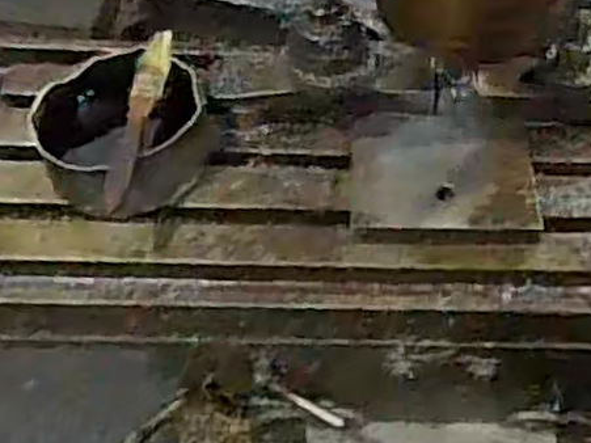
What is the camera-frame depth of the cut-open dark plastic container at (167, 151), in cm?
59.1
